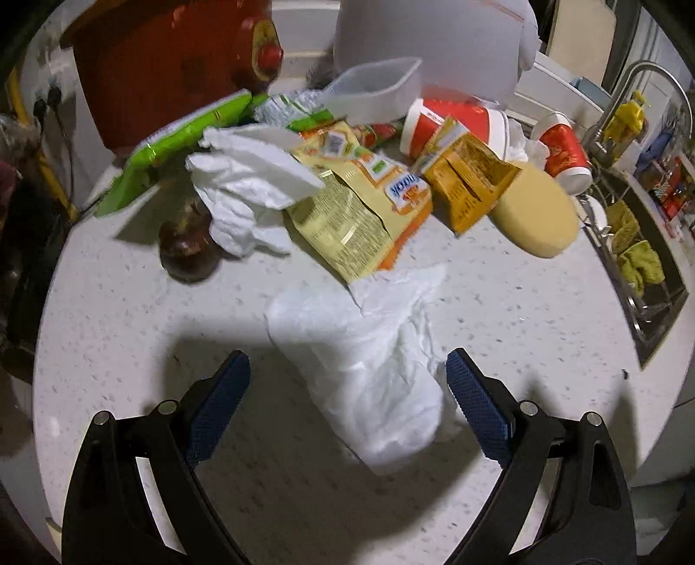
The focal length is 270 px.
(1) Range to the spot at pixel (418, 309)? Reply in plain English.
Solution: Roughly 0.138 m from the viewpoint.
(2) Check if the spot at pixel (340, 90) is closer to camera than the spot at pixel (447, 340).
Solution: no
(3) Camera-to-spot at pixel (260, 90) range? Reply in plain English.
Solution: That's 0.198 m.
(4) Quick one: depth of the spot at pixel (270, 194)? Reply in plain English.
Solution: It's roughly 0.116 m from the lens.
